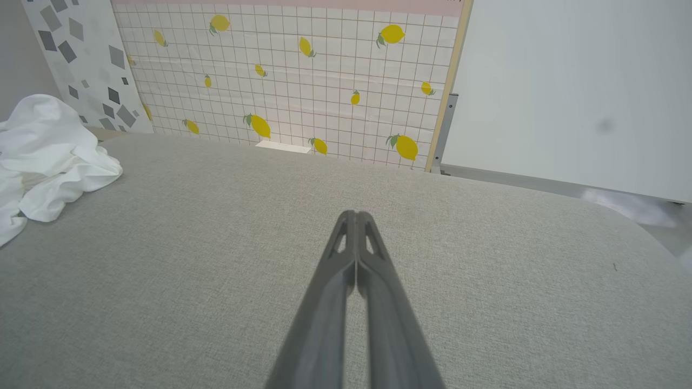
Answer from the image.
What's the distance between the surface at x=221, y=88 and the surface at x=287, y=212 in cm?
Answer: 90.8 cm
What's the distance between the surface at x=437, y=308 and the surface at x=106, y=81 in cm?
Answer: 157.6 cm
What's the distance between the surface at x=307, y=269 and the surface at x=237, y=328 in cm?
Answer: 8.4 cm
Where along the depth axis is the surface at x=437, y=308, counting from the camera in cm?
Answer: 25.1 cm
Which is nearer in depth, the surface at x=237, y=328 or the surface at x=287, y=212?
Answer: The surface at x=237, y=328
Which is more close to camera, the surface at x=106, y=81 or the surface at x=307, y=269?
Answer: The surface at x=307, y=269
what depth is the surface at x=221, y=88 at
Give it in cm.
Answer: 103.9 cm
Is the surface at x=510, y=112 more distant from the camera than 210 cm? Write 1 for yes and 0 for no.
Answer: 0
